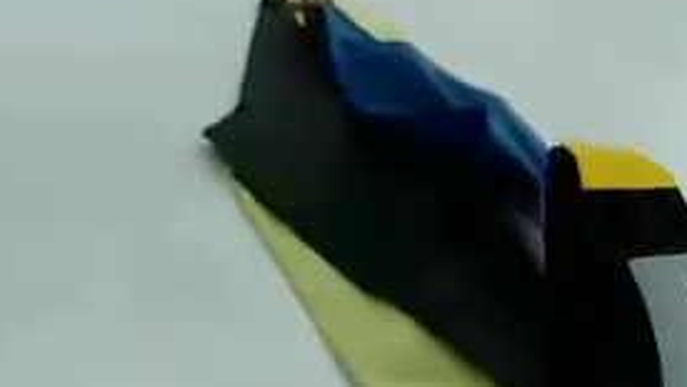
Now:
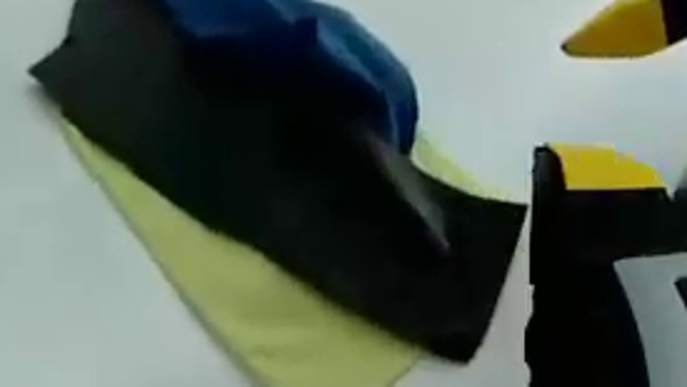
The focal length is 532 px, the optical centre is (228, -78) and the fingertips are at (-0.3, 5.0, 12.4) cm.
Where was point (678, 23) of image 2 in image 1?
out of view
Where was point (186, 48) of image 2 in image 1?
[355, 125]
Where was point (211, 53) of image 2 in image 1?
[380, 132]
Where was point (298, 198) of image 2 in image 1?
[453, 272]
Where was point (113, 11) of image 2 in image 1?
[283, 83]
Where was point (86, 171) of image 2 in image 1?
[255, 233]
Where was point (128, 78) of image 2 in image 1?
[299, 150]
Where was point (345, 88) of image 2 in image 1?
[508, 175]
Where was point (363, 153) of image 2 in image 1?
[516, 233]
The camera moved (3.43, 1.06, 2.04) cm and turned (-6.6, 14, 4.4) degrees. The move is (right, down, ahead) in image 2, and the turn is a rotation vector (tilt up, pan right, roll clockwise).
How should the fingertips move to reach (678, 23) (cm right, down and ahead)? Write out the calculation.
Match in image 1: out of view, so can't triangulate
Depth by eye ≈ 16.2 cm
Right of the camera ≈ 19.1 cm
Down from the camera ≈ 4.3 cm
Offset = (right, down, depth) − fingertips = (19.1, 4.3, 16.2) − (-0.3, 5.0, 12.4) = (19.4, -0.7, 3.8) cm
Is that point where the fingertips would close? no
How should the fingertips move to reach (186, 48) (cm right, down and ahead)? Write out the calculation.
Match in image 1: (355, 125)
Lens distortion: too large to triangulate
Depth by eye ≈ 32.4 cm
Right of the camera ≈ -2.6 cm
Down from the camera ≈ 7.9 cm
Offset = (right, down, depth) − fingertips = (-2.6, 7.9, 32.4) − (-0.3, 5.0, 12.4) = (-2.3, 2.9, 20.0) cm
Is that point where the fingertips would close? no
